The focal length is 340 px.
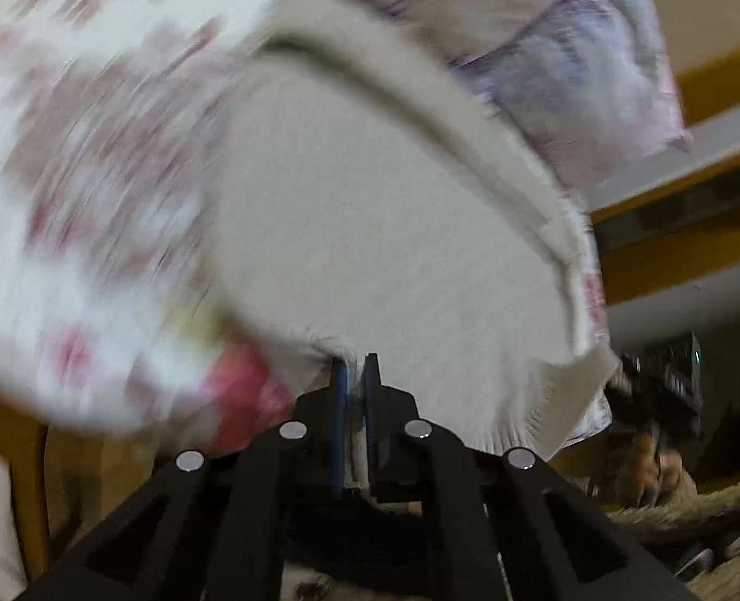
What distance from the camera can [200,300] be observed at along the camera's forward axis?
129mm

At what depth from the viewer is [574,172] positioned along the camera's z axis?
21.12 inches

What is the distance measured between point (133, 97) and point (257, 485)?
18.6 centimetres

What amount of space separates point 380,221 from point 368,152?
0.189ft

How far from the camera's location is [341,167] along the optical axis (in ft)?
0.704

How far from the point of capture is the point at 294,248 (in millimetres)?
181

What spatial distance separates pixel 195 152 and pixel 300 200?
6.9cm

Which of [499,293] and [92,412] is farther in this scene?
[499,293]

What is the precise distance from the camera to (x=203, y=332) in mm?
126

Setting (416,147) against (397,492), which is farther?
(416,147)

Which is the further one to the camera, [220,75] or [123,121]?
[220,75]

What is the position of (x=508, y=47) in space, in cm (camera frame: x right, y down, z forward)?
(20.5, -36.0, 35.1)

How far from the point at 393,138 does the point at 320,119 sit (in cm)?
7.3

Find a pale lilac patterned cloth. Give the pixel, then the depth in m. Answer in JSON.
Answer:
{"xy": [591, 69], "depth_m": 0.332}

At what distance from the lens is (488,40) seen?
0.324 metres

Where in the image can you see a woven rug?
(711, 515)

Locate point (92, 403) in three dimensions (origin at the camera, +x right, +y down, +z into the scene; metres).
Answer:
(-0.103, 0.040, 0.089)

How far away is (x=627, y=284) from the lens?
1.507 metres

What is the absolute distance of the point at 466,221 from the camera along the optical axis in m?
0.300
